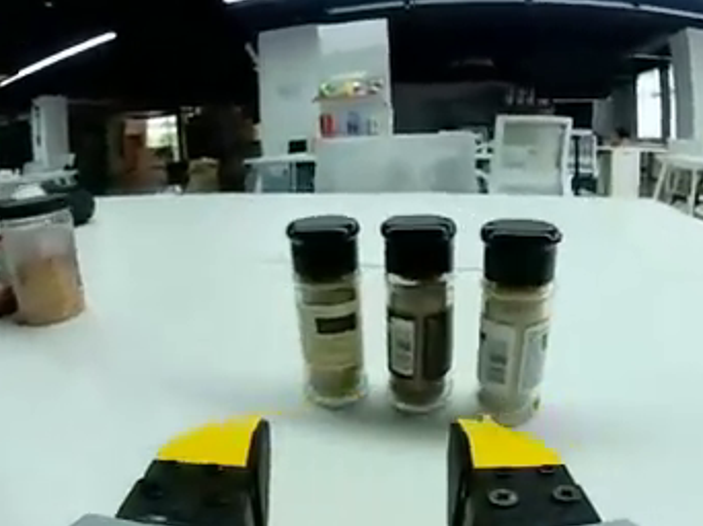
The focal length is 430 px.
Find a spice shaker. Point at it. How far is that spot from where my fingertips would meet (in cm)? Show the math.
Where the fingertips would meet: at (393, 397), depth ≈ 12.8 cm
Spice shaker: at (327, 278), depth ≈ 22.4 cm
Forward = object depth - fingertip depth = 22.4 - 12.8 = 9.6 cm
Right of the fingertips ≈ -2.6 cm
Down from the fingertips ≈ -2.5 cm
Distance = √(forward² + right² + down²) = √(9.6² + (-2.6)² + (-2.5)²) = 10.3 cm
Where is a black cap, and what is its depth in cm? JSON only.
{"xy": [519, 247], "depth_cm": 19.2}
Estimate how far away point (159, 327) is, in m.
0.351
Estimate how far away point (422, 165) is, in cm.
115.6
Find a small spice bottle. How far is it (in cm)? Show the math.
Location: (418, 239)
Opposite edges: (387, 314), (451, 314)
Apparent span = 451 - 387 = 64 px
Real span ≈ 3.3 cm
Depth = focal length · real span / apparent span = 430 · 3.3 / 64 = 22.2 cm
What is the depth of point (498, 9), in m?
4.848
